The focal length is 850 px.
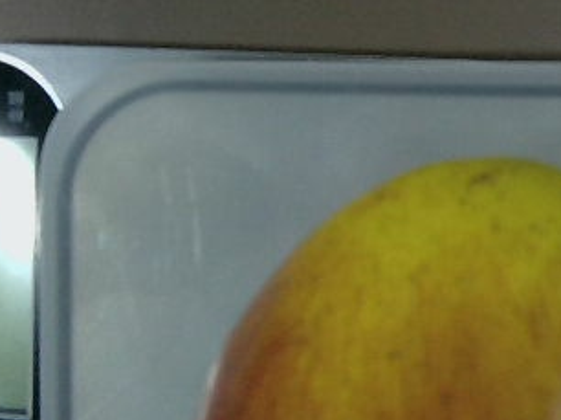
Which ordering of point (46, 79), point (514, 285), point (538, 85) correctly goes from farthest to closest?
point (46, 79) → point (538, 85) → point (514, 285)

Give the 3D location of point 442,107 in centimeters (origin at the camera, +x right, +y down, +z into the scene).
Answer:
(2.7, -1.7, 13.9)

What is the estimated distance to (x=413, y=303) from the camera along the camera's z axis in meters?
0.116

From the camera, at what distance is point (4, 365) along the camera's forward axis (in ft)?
0.549

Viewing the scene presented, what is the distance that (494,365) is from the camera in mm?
110

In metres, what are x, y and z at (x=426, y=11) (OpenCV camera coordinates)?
(0.030, -0.041, 0.173)

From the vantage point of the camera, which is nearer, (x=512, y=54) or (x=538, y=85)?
(x=538, y=85)

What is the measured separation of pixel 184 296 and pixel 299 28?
0.209ft

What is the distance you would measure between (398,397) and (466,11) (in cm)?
9.3

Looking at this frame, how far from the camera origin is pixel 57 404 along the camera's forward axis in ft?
0.503

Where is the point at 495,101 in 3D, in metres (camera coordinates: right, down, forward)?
(0.035, -0.018, 0.138)

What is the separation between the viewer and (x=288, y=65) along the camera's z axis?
0.141 m

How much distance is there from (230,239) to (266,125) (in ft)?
0.067

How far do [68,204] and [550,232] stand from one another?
0.262 feet

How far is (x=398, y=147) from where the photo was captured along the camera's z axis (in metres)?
0.140

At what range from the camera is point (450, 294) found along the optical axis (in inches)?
4.55

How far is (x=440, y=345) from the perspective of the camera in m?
0.112

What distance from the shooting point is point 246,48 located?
0.179m

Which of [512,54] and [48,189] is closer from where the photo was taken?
[48,189]

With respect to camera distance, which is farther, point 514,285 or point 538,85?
point 538,85

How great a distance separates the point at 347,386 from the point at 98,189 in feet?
0.195

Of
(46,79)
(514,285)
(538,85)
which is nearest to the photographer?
(514,285)
